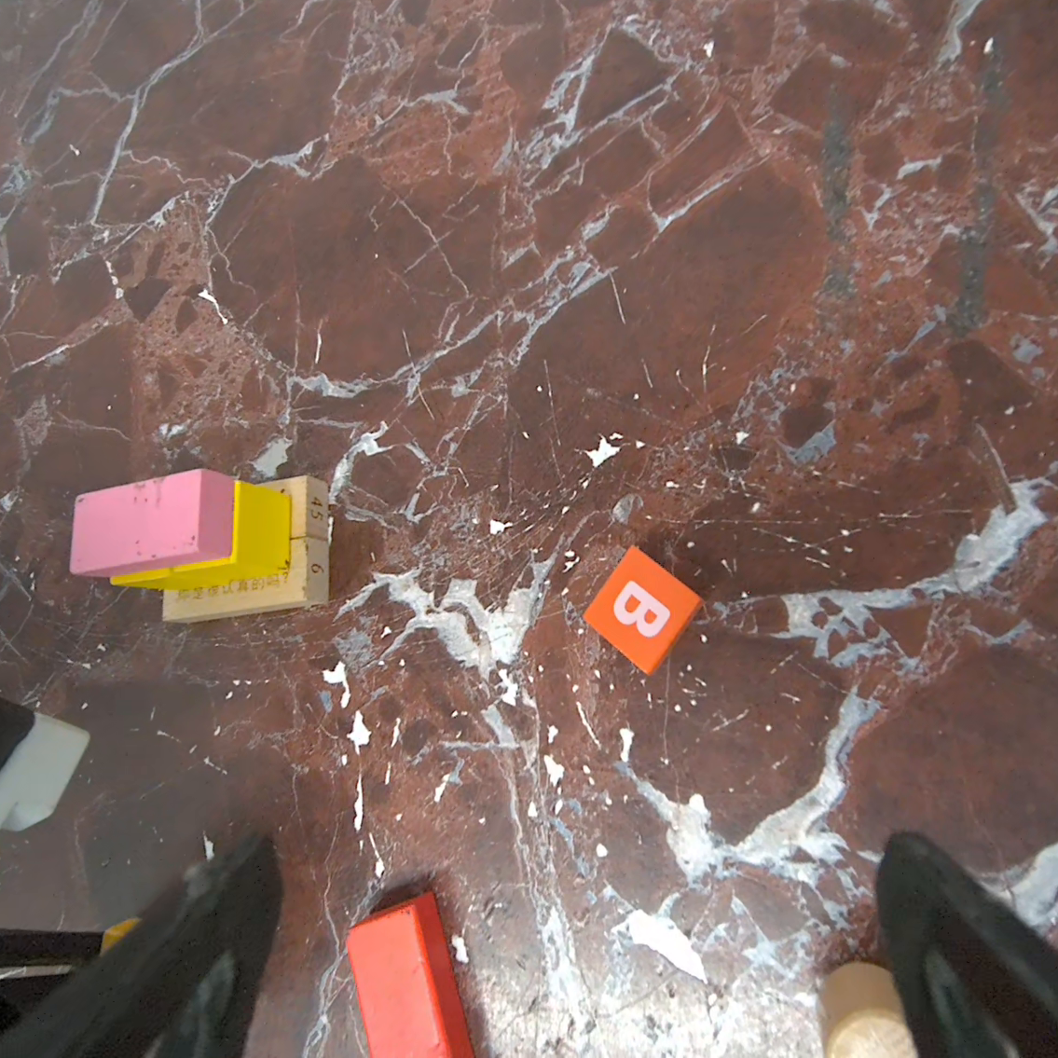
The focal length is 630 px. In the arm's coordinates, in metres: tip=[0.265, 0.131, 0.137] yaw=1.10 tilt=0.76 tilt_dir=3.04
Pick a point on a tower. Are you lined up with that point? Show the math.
Tower: pixel (204, 542)
Spot straight below the gripper: (689, 751)
Gap right in the image: about -0.156 m
Gap up in the image: about 0.066 m
Image right, in the arm's axes = (cos(yaw), sin(yaw)) = (cos(1.10), sin(1.10)) = (0.454, 0.891)
Image up, in the arm's axes = (-sin(yaw), cos(yaw)) = (-0.891, 0.454)
Move = gap right * image right + gap up * image up = -0.156 * (0.454, 0.891) + 0.066 * (-0.891, 0.454) = (-0.130, -0.109) m
New position = tip + move = (0.265, 0.131) + (-0.130, -0.109) = (0.135, 0.022) m
Length of the move = sqrt((-0.130)^2 + (-0.109)^2) = 0.170 m
Lined up (within 0.02 m)? 0.170 >= 0.02, so no
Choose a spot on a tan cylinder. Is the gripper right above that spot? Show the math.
Tan cylinder: pixel (861, 1009)
Spot straight below the gripper: (689, 751)
Gap right in the image: about 0.046 m
Gap up in the image: about -0.056 m
Image right, in the arm's axes = (cos(yaw), sin(yaw)) = (cos(1.10), sin(1.10)) = (0.454, 0.891)
Image up, in the arm's axes = (-sin(yaw), cos(yaw)) = (-0.891, 0.454)
Move = gap right * image right + gap up * image up = 0.046 * (0.454, 0.891) + (-0.056) * (-0.891, 0.454) = (0.071, 0.016) m
New position = tip + move = (0.265, 0.131) + (0.071, 0.016) = (0.336, 0.147) m
Length of the move = sqrt(0.071^2 + 0.016^2) = 0.073 m
Lined up (within 0.02 m)? 0.073 >= 0.02, so no
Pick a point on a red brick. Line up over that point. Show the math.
Red brick: pixel (409, 981)
Spot straight below the gripper: (689, 751)
Gap right in the image: about -0.094 m
Gap up in the image: about -0.070 m
Image right, in the arm's axes = (cos(yaw), sin(yaw)) = (cos(1.10), sin(1.10)) = (0.454, 0.891)
Image up, in the arm's axes = (-sin(yaw), cos(yaw)) = (-0.891, 0.454)
Move = gap right * image right + gap up * image up = -0.094 * (0.454, 0.891) + (-0.070) * (-0.891, 0.454) = (0.020, -0.116) m
New position = tip + move = (0.265, 0.131) + (0.020, -0.116) = (0.285, 0.015) m
Length of the move = sqrt(0.020^2 + (-0.116)^2) = 0.118 m
Already lined up (within 0.02 m)? 0.118 >= 0.02, so no
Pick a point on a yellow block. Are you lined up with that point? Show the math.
Yellow block: pixel (265, 529)
Spot straight below the gripper: (689, 751)
Gap right in the image: about -0.158 m
Gap up in the image: about 0.077 m
Image right, in the arm's axes = (cos(yaw), sin(yaw)) = (cos(1.10), sin(1.10)) = (0.454, 0.891)
Image up, in the arm's axes = (-sin(yaw), cos(yaw)) = (-0.891, 0.454)
Move = gap right * image right + gap up * image up = -0.158 * (0.454, 0.891) + 0.077 * (-0.891, 0.454) = (-0.140, -0.106) m
New position = tip + move = (0.265, 0.131) + (-0.140, -0.106) = (0.125, 0.025) m
Length of the move = sqrt((-0.140)^2 + (-0.106)^2) = 0.176 m
Lined up (within 0.02 m)? 0.176 >= 0.02, so no
